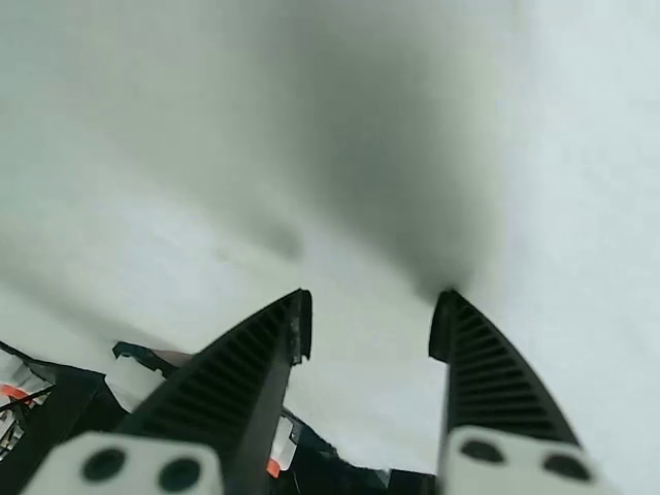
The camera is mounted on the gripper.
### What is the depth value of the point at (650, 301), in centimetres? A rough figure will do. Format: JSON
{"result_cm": 10}

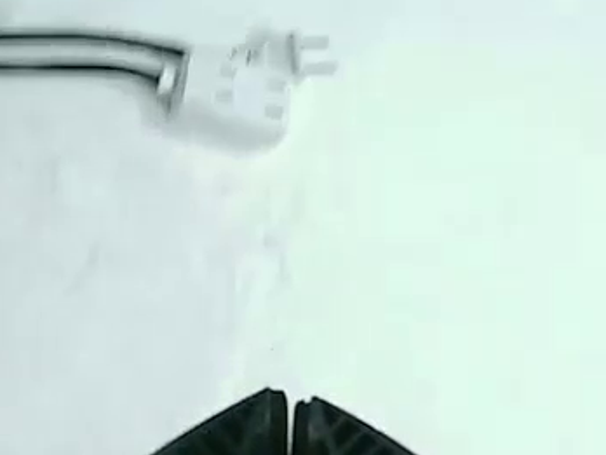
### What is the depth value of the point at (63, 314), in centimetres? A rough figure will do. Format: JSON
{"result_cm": 31}

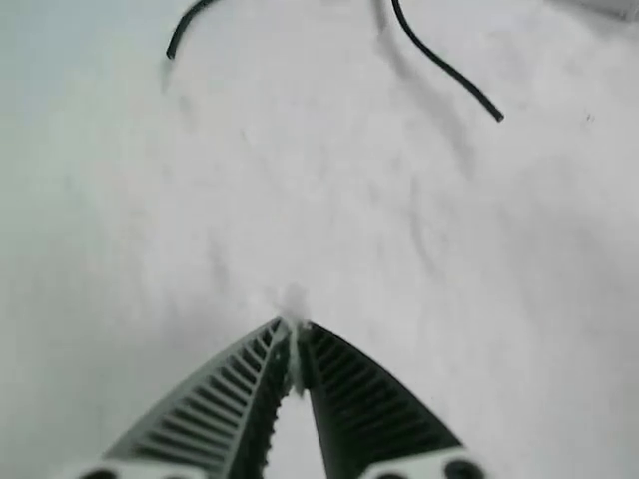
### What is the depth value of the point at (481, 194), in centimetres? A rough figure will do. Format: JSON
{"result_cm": 20}

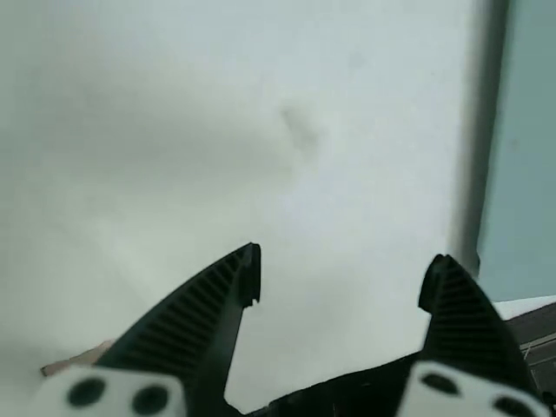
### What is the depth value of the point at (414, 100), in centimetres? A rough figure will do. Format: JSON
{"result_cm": 18}

